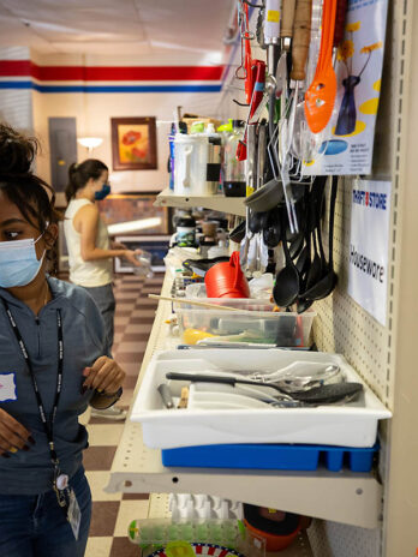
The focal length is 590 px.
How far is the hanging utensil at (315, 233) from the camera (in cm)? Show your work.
Edges: (322, 177), (312, 302)
Real size ≈ 30.5 cm
Apparent size = √((322 - 312)² + (302 - 177)²) = 125 px
Distance from the camera = focal length × real size / apparent size = 590 × 30.5 / 125 = 144.0 cm
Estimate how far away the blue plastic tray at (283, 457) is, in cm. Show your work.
Edges: (161, 458), (375, 458)
Real size ≈ 38.5 cm
Apparent size = 375 - 161 = 214 px
Distance from the camera = focal length × real size / apparent size = 590 × 38.5 / 214 = 106.1 cm
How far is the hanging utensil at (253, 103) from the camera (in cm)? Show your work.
Edges: (258, 59), (243, 160)
Real size ≈ 28.7 cm
Apparent size = √((258 - 243)² + (160 - 59)²) = 102 px
Distance from the camera = focal length × real size / apparent size = 590 × 28.7 / 102 = 166.0 cm
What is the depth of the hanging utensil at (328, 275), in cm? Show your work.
Edges: (337, 177), (310, 301)
Real size ≈ 30.9 cm
Apparent size = √((337 - 310)² + (301 - 177)²) = 127 px
Distance from the camera = focal length × real size / apparent size = 590 × 30.9 / 127 = 143.6 cm
